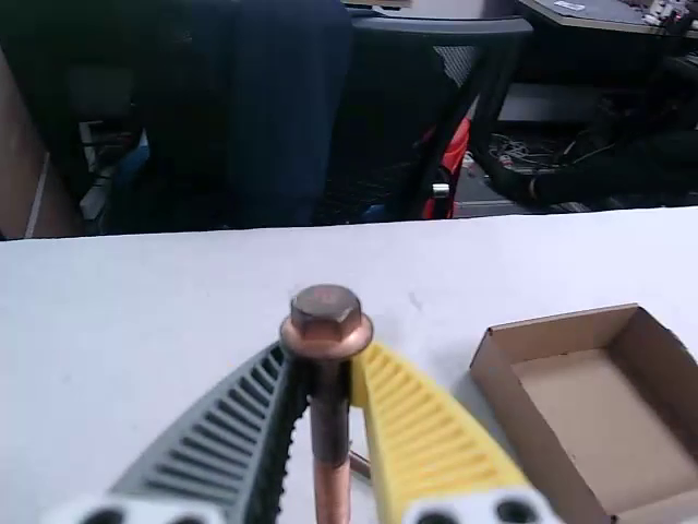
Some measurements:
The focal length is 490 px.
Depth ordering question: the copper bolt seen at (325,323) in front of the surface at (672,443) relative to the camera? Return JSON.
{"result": true}

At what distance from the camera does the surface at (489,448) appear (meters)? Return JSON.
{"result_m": 0.09}

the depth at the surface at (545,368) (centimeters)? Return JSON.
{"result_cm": 44}

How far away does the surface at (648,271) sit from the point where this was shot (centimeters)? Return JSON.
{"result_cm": 60}

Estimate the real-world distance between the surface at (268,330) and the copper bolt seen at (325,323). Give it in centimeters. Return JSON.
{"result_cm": 34}

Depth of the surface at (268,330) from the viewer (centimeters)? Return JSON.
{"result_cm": 44}

